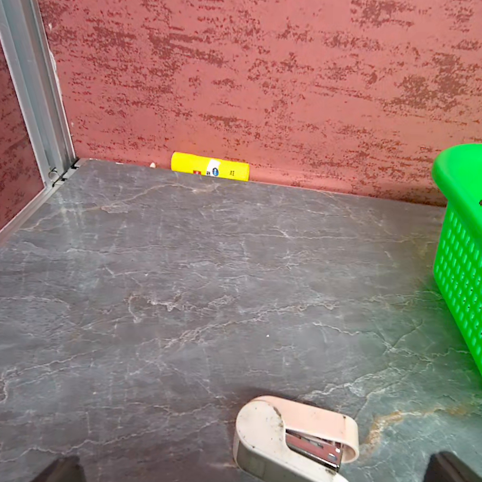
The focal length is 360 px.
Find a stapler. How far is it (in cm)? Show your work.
Location: (294, 440)
Endpoints: (234, 436), (341, 465)
Apparent size = √((341 - 234)² + (465 - 436)²) = 111 px
True size ≈ 5.6 cm
Distance from the camera = focal length × true size / apparent size = 360 × 5.6 / 111 = 18.2 cm
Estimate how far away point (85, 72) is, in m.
0.41
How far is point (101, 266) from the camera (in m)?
0.30
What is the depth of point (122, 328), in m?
0.25
